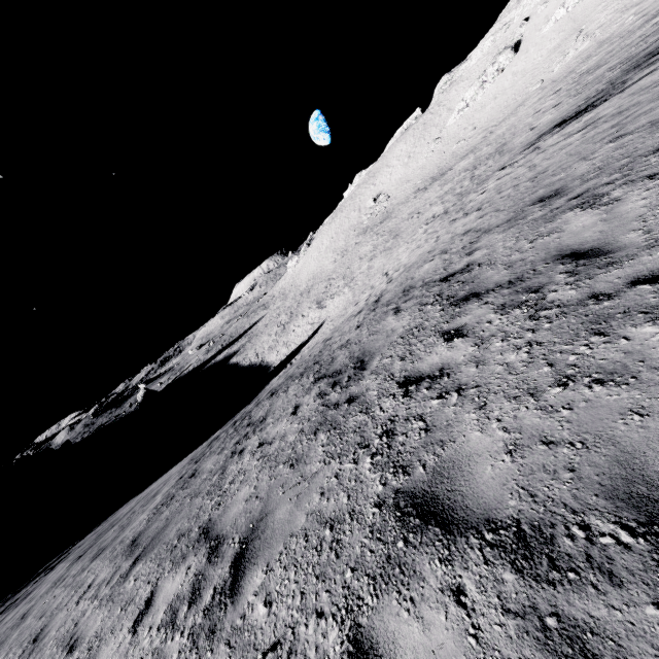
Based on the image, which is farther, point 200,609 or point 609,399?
point 200,609

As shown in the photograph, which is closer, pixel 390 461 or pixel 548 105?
pixel 390 461

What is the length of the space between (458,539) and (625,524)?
97 cm

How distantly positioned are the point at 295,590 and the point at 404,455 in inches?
62.2

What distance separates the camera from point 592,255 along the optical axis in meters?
4.26

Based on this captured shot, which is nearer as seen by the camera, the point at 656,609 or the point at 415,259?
the point at 656,609

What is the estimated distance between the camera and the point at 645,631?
143cm

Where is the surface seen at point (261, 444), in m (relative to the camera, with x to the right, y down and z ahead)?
(-1.54, 2.58, 7.40)

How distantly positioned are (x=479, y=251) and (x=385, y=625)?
7.50m

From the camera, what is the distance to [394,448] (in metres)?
3.71

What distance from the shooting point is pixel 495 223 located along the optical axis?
898 centimetres

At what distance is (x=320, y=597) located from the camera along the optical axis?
2693 mm

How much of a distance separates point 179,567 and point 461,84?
76751 mm

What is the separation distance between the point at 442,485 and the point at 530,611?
3.54ft

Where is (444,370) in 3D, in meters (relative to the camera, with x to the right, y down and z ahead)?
(1.52, 0.54, 4.36)

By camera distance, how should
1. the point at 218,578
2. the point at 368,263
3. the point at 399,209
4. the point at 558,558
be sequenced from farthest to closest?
the point at 399,209 → the point at 368,263 → the point at 218,578 → the point at 558,558

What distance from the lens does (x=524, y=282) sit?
16.1 ft

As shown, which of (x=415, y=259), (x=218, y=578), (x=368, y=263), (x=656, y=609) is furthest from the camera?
(x=368, y=263)

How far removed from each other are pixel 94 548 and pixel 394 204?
56897mm

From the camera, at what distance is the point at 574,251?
4.68m

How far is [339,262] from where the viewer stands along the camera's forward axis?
2242 inches

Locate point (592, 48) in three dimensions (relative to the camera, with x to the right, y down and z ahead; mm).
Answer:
(24490, -26119, 30672)

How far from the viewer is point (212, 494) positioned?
687cm
